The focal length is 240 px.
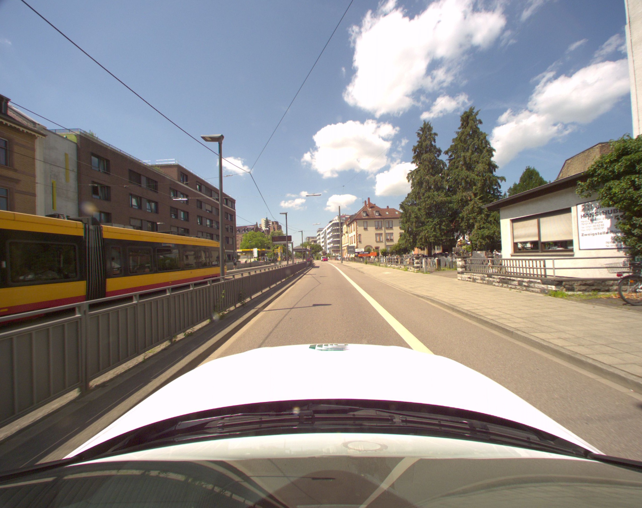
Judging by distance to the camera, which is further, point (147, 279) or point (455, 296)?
point (147, 279)

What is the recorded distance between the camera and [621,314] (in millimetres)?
4834

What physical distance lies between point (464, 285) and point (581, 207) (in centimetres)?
432

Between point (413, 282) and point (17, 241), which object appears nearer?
point (17, 241)

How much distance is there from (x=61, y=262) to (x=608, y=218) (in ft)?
64.4

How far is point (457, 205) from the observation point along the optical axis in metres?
25.2

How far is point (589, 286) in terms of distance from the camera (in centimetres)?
661

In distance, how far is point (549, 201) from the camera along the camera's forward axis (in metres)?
8.89

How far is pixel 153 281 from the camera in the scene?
12.1 meters

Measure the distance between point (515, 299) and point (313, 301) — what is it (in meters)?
5.89

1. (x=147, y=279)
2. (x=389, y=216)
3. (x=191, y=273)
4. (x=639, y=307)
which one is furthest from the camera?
(x=389, y=216)

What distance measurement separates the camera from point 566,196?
8245mm

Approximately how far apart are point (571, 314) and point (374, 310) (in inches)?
163

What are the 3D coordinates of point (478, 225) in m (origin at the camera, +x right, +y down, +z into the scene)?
(15.45, -2.73, 24.19)

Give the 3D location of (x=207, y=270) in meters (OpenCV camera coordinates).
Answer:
(-8.66, 1.31, 17.61)

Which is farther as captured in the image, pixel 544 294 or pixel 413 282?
pixel 413 282

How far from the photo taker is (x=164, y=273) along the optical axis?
12.9 meters

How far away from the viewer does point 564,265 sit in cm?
843

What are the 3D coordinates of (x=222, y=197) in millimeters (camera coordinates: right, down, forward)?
(-2794, -1481, 6495)

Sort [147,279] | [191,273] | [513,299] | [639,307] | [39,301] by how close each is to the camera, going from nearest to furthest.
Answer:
[639,307], [513,299], [39,301], [147,279], [191,273]

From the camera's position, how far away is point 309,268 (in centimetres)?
3206

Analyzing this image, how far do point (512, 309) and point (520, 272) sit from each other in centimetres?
354

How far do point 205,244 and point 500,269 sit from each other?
17702mm
